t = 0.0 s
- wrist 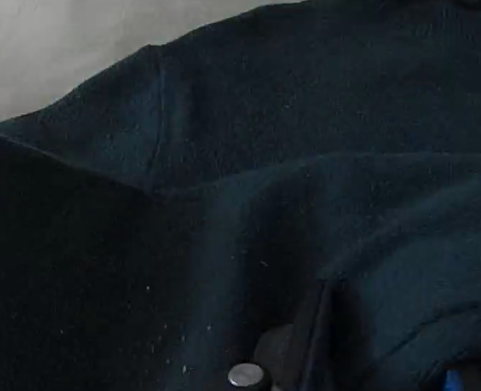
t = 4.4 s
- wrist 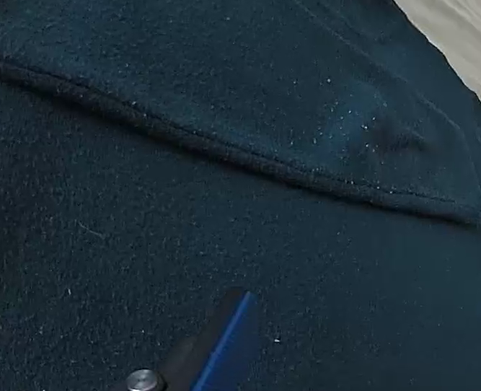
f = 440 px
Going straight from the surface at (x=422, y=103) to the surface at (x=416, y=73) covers 3 cm.
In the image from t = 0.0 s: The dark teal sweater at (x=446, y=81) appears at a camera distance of 19 cm.
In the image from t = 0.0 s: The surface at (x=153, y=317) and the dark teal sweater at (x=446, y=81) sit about 16 cm from each other.
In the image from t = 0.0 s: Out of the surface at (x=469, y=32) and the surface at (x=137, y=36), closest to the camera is the surface at (x=469, y=32).
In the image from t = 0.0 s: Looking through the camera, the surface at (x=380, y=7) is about 22 cm away.
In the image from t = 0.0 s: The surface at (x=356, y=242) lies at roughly 13 cm from the camera.
